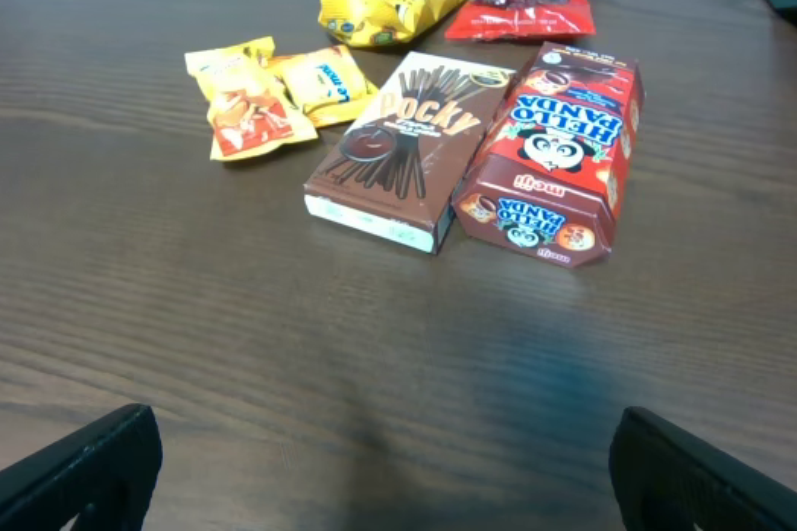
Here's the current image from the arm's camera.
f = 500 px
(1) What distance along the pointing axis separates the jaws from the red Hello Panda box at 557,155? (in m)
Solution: 0.175 m
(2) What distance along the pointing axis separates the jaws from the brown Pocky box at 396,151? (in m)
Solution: 0.205 m
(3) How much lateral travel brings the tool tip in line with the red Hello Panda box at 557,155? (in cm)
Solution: 8.9 cm to the right
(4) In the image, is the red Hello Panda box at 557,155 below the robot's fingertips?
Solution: no
